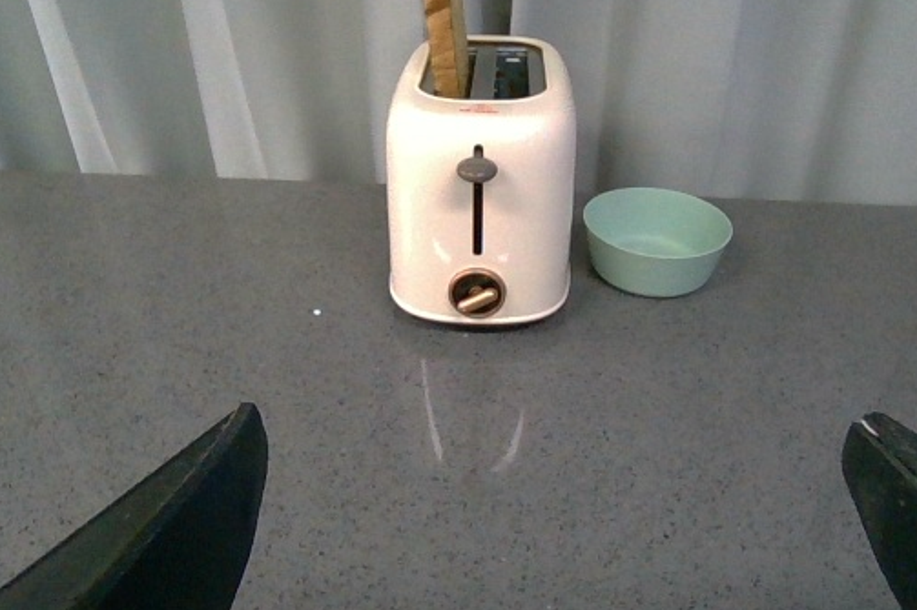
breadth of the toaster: 12.3 cm
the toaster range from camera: 43.8 cm
